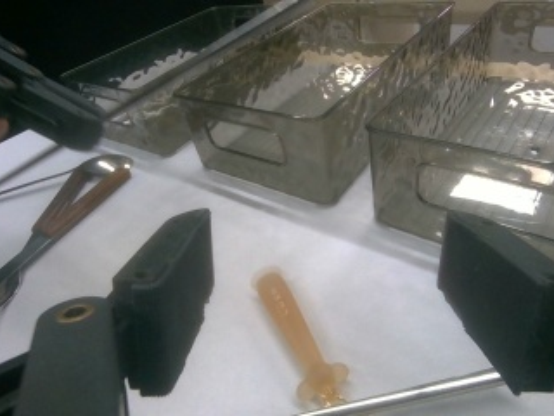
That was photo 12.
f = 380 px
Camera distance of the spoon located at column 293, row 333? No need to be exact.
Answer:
The depth is 0.20 meters.
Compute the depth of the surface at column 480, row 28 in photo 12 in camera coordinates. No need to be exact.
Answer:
I'd say 0.33 meters.
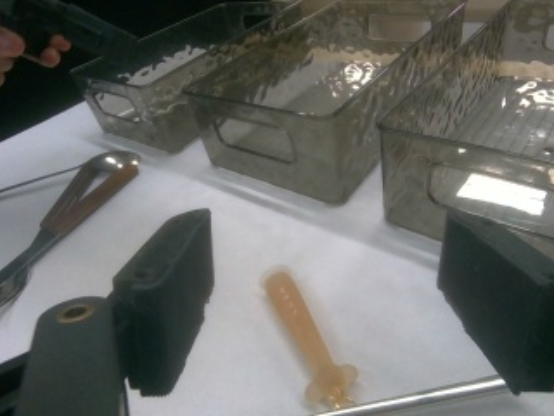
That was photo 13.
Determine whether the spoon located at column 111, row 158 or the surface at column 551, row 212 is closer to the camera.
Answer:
It's the surface at column 551, row 212.
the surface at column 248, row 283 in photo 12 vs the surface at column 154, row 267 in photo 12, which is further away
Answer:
I think the surface at column 248, row 283 in photo 12.
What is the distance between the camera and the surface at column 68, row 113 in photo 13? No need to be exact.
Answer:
I'd say 0.55 meters.
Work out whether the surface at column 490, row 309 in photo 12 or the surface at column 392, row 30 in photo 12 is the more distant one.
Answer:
I'd go with the surface at column 392, row 30 in photo 12.
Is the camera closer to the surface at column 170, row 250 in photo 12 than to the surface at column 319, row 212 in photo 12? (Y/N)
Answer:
Y
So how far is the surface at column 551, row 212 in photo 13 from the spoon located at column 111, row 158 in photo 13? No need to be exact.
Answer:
My estimate is 0.39 meters.
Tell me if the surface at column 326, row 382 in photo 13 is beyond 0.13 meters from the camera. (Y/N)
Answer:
Y
